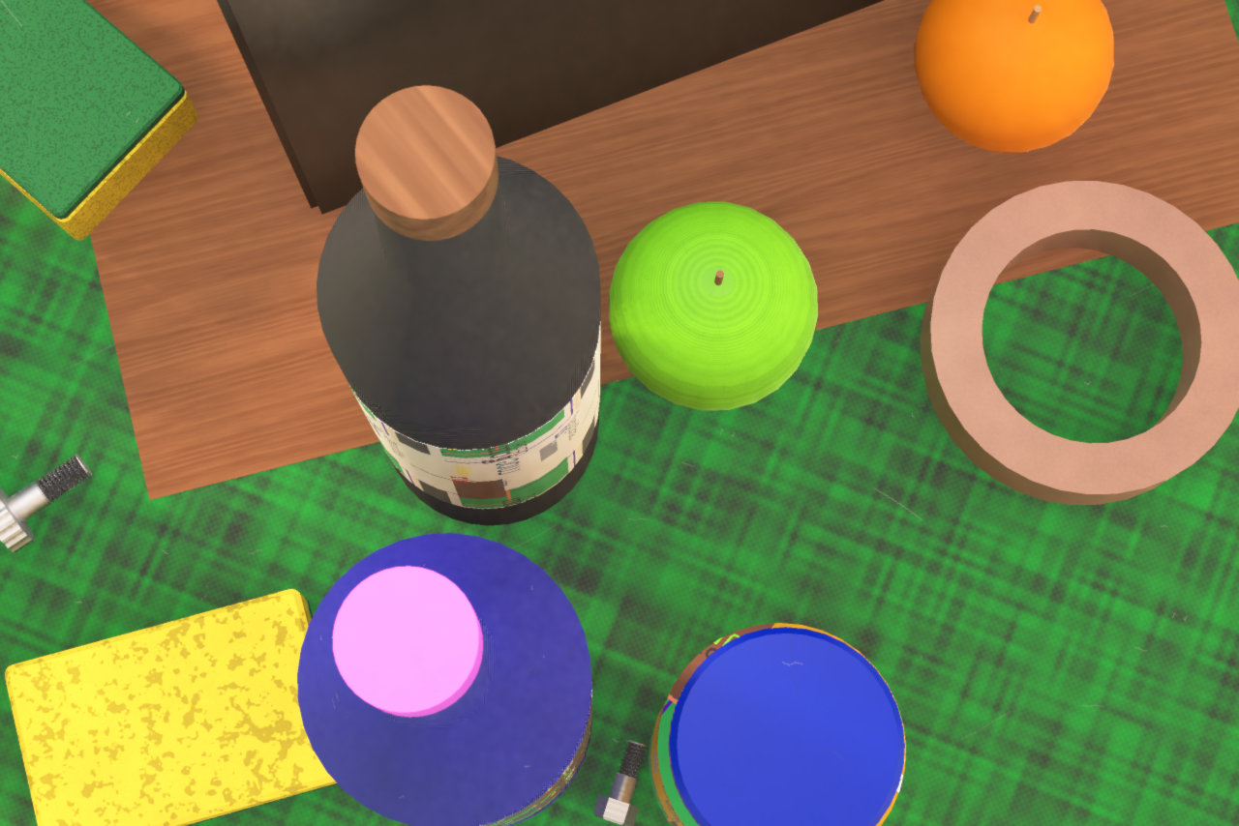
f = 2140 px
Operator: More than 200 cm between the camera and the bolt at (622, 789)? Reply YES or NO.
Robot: NO
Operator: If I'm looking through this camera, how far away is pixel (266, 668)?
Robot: 71.2 cm
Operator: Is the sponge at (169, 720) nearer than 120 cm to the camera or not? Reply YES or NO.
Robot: YES
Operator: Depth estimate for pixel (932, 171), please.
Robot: 77.3 cm
